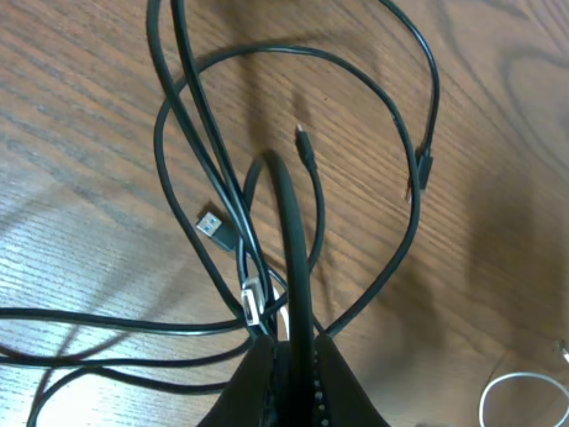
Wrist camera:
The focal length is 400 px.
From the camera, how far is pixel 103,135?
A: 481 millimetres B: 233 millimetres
B
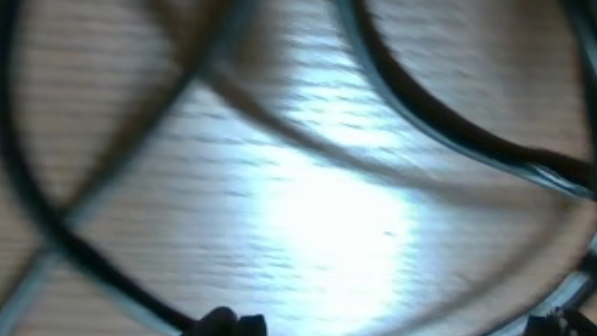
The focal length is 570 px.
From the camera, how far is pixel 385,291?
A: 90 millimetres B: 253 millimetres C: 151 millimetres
C
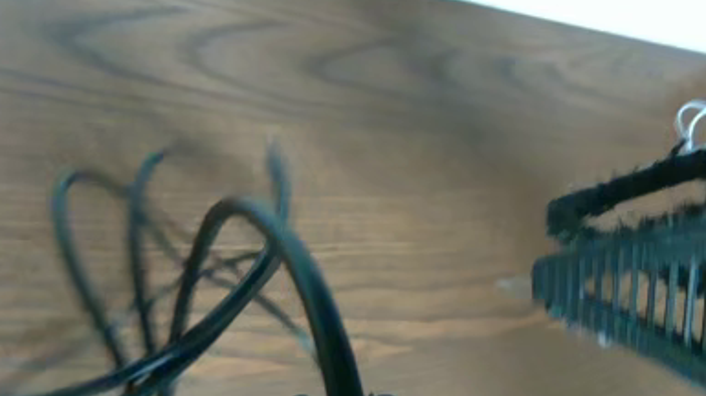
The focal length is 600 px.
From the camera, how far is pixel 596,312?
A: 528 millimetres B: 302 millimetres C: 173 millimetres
C
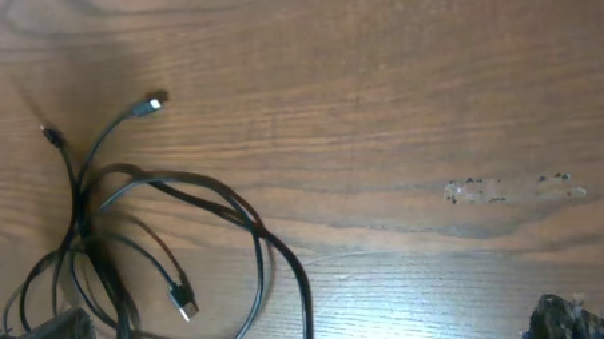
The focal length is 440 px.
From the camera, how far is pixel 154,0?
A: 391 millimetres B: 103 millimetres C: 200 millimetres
A
